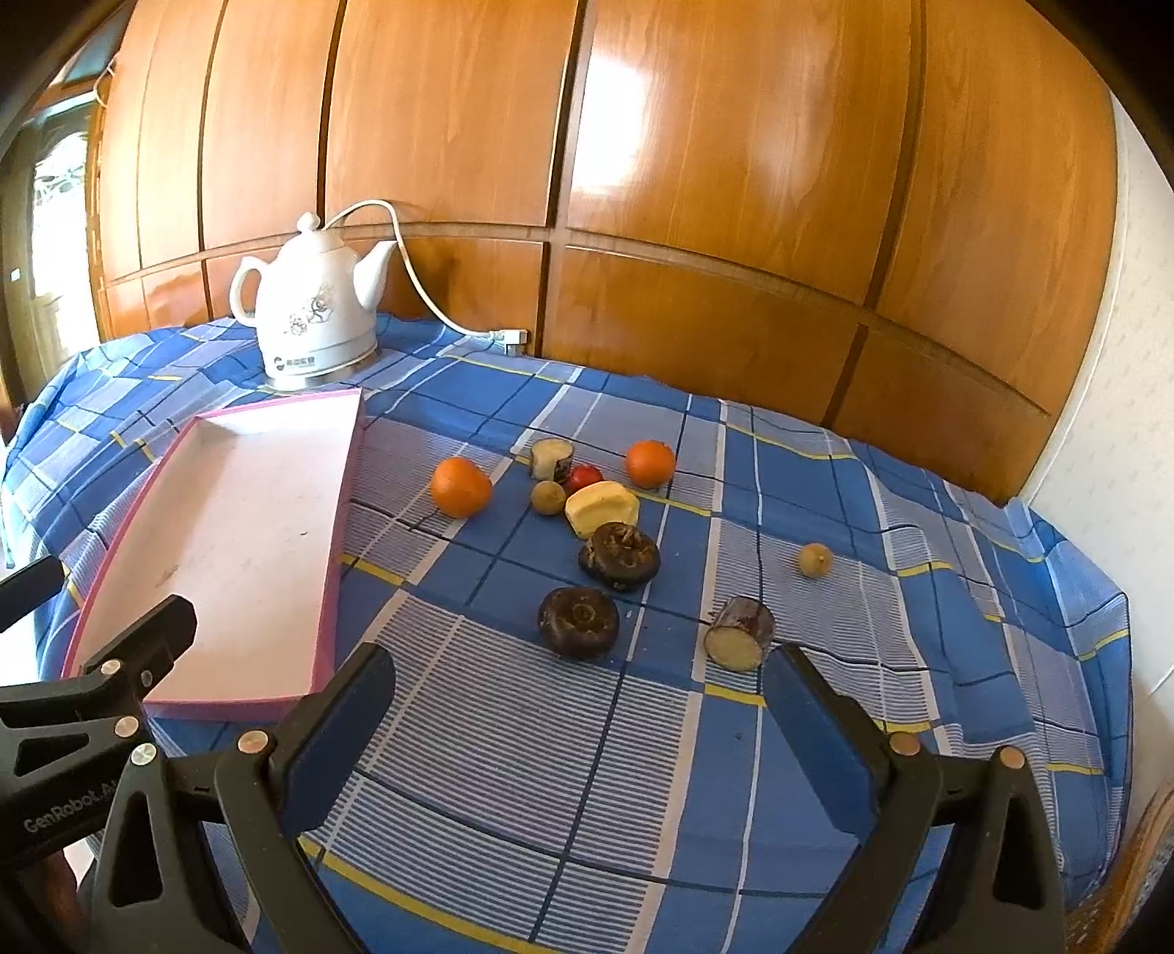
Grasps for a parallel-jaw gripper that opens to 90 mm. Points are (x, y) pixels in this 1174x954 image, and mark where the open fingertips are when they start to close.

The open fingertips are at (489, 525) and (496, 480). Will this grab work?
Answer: No

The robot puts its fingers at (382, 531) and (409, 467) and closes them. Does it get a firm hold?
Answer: No

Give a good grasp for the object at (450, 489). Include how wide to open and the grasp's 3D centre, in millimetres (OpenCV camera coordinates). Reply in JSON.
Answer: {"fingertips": [[403, 498], [520, 506]], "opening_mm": 81, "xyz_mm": [-79, -7, 295]}

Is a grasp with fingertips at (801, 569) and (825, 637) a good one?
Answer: No

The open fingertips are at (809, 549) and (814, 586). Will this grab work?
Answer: Yes

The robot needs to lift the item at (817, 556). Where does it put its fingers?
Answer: [[805, 540], [817, 597]]

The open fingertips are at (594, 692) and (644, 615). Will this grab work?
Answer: No

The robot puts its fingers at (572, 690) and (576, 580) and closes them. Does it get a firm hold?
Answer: Yes

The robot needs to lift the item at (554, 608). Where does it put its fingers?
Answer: [[518, 616], [635, 643]]

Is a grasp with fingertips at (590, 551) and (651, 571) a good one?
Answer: No

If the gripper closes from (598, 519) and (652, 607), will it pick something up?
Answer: No

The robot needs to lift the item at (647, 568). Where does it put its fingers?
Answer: [[566, 545], [674, 577]]

